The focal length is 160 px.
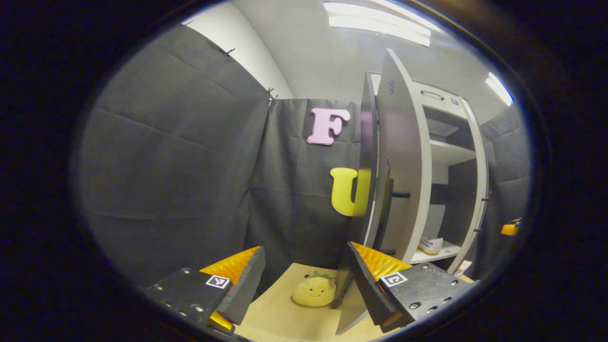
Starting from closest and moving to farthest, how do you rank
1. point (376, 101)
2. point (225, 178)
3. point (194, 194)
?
point (376, 101), point (194, 194), point (225, 178)

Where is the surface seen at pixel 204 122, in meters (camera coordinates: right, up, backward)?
(-0.546, 0.319, -0.665)

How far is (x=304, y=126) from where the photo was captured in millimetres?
1196

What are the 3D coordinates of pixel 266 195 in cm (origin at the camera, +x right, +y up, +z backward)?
(-27.1, -18.5, -107.3)

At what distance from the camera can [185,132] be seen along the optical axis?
0.553 m

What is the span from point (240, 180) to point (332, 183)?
0.654 m

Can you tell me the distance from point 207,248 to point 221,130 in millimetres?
805

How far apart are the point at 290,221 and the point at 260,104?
3.703ft

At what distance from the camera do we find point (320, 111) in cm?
120.7

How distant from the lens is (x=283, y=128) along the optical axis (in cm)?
120.7

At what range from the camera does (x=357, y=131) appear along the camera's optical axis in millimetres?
1127

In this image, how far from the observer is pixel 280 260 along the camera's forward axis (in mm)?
980

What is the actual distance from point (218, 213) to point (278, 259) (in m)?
0.602

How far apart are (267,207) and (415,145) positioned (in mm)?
1024

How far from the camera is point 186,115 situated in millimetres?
535

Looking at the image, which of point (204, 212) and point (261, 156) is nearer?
point (204, 212)

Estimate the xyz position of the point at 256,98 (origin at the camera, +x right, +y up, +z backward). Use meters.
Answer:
(-0.404, 0.723, -1.099)

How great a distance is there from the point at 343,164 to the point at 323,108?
614 millimetres

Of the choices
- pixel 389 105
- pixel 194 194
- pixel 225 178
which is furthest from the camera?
pixel 225 178

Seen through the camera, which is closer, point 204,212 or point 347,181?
point 204,212

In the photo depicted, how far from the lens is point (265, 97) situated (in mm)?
1227

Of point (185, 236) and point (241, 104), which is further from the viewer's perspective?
point (241, 104)

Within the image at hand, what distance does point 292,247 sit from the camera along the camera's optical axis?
100.3cm
